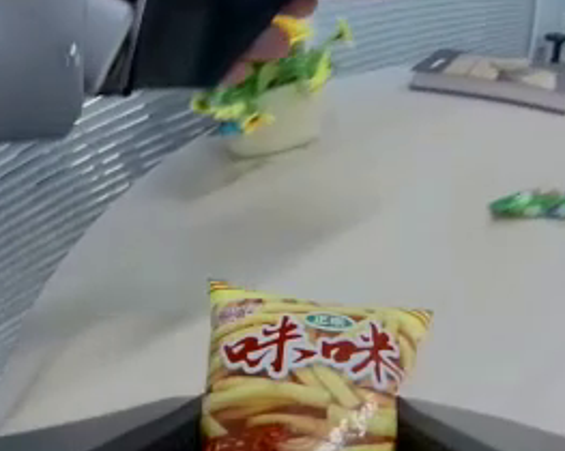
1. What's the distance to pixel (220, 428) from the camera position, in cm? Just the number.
8.1
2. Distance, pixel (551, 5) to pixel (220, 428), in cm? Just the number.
179.2
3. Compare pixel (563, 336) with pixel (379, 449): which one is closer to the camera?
pixel (379, 449)
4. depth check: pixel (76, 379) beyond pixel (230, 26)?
yes
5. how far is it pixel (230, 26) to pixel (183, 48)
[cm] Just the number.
2.1
